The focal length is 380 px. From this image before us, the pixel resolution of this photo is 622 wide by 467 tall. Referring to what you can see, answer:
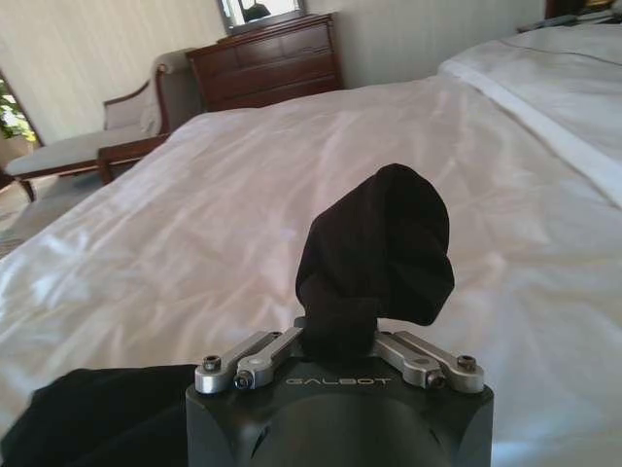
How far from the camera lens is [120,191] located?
1.010 metres

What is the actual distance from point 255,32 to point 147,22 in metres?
1.149

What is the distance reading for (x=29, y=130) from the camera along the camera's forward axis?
3.987 metres

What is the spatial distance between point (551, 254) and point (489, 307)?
0.112 meters

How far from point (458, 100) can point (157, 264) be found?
827 millimetres

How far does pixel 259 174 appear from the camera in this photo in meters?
0.834

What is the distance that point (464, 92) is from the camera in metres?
1.032

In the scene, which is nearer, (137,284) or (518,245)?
(518,245)

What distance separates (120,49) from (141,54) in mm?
197

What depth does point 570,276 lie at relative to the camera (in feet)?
1.237

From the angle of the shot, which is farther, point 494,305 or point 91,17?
point 91,17

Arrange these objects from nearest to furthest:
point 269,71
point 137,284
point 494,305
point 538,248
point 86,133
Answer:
point 494,305 < point 538,248 < point 137,284 < point 269,71 < point 86,133

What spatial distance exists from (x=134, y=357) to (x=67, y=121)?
13.919ft

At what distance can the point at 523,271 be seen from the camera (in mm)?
397

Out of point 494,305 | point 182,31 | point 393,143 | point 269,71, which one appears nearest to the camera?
point 494,305

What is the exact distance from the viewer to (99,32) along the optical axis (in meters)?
3.339

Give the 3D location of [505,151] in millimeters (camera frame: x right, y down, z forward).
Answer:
(344, -147, 653)

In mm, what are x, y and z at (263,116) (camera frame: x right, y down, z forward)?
(-145, -413, 1306)

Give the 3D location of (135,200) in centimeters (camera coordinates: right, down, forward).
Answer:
(-39.2, -8.2, 87.2)

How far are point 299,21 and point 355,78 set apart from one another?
757mm

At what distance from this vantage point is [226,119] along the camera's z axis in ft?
4.592

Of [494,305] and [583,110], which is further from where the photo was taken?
[583,110]

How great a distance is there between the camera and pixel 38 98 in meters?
3.727
